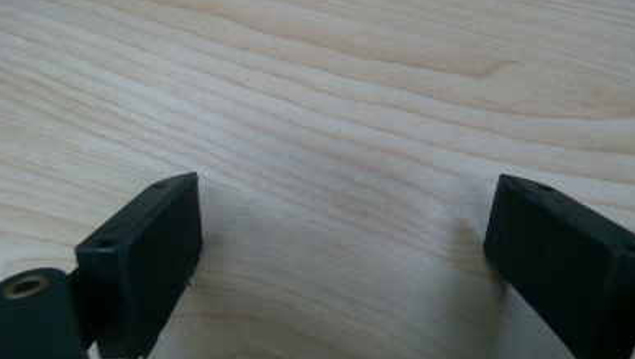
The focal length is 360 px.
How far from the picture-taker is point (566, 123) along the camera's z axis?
0.124 m

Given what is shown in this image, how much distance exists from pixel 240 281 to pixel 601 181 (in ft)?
0.378

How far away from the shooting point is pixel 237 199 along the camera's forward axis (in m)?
0.110

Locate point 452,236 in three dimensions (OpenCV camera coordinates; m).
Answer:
(0.039, 0.017, 0.105)

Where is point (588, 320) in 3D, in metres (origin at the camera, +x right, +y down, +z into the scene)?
(0.048, 0.025, 0.064)

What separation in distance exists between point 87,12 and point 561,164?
7.60 inches

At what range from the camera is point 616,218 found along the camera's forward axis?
108 mm

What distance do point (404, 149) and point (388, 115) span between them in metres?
0.015

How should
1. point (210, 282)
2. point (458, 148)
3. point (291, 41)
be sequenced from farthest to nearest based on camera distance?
point (291, 41)
point (458, 148)
point (210, 282)

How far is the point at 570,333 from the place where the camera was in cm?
6.8

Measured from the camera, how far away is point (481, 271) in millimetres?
101

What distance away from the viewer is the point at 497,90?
13.1 cm

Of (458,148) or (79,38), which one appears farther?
(79,38)

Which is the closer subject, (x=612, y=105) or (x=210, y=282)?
(x=210, y=282)

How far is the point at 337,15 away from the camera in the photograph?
149 mm

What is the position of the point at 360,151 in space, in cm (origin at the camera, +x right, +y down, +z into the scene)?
(1.4, -0.9, 11.8)

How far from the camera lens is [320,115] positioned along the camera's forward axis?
12.5cm

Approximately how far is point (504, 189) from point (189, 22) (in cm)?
13.4

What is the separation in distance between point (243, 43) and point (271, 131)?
45 millimetres

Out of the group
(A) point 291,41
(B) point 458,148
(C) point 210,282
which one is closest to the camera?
(C) point 210,282

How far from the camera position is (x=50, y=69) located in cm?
13.4

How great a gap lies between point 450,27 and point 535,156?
6.4 cm

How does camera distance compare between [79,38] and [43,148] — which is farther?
[79,38]
